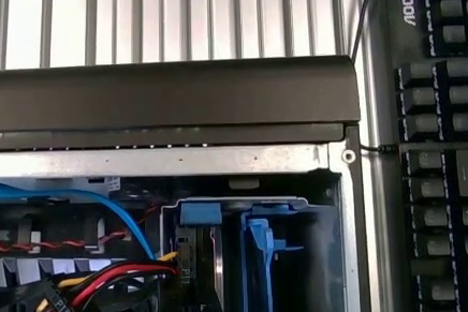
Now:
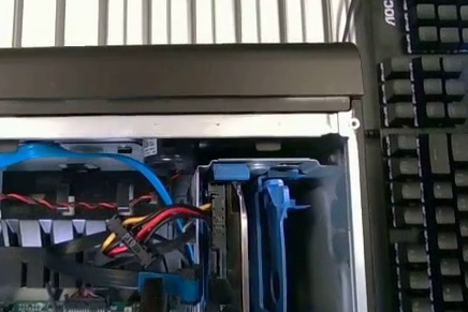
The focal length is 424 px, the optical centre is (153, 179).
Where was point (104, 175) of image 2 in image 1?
[72, 208]
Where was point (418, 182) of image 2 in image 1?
[444, 206]
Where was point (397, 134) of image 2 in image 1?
[418, 150]
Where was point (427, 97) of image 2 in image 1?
[454, 107]
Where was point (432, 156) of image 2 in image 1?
[460, 175]
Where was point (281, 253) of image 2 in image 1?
[268, 305]
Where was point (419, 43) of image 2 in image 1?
[444, 45]
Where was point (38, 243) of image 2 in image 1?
[2, 283]
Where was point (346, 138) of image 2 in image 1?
[338, 174]
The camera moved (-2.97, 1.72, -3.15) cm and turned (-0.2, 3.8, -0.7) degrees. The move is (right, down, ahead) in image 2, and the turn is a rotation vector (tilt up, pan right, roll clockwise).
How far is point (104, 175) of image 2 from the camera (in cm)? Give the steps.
In image 1: (72, 208)
Lens distortion: small
With the camera's turn undone = (72, 208) rotated by (0.2, -3.8, 0.7) degrees = (42, 206)
Parallax in x = 42 - 104 = -62 px
Pixels from centre = 42 - 153 = -111 px
Depth = (focal length * move right - pixels from centre * move ahead) / parallax = (424 * (-2.97) - (-111) * (-3.15)) / (-62) = (-1259.28 - 349.65) / (-62) = -1608.93 / (-62) = 26.0 cm
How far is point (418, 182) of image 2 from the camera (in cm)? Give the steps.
In image 1: (444, 206)
Lens distortion: small
With the camera's turn undone = (444, 206) rotated by (0.2, -3.8, 0.7) degrees = (404, 207)
Parallax in y = 207 - 182 = 25 px
Pixels from centre = 207 - 179 = 28 px
Depth = (focal length * move down - pixels from centre * move ahead) / parallax = (424 * 1.72 - 28 * (-3.15)) / 25 = (729.28 - (-88.2)) / 25 = 817.48 / 25 = 32.7 cm
